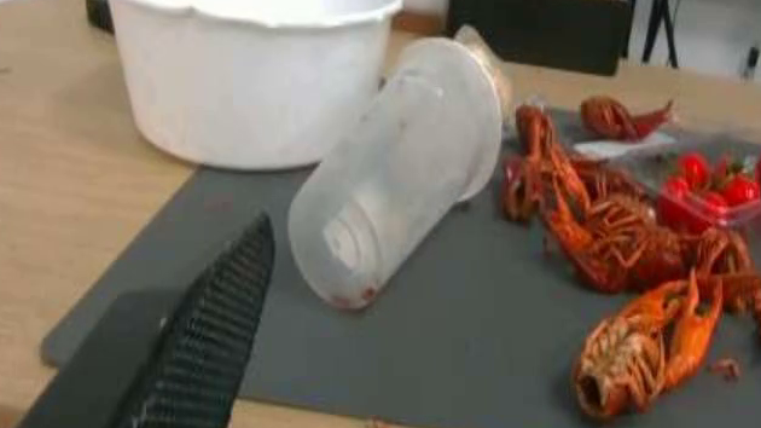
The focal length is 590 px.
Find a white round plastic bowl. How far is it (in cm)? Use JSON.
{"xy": [249, 46], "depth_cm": 37.6}
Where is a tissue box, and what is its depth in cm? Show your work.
Position in the image: (539, 24)
Endpoints: (449, 8), (628, 36)
Size in pixels = sqrt((628 - 449)**2 + (36 - 8)**2) = 181 px
Physical size ~ 23.4 cm
Distance = focal length * physical size / size in pixels = 590 * 23.4 / 181 = 76.3 cm
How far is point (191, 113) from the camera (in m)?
0.402
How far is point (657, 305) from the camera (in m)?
0.333
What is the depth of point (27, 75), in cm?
50.6
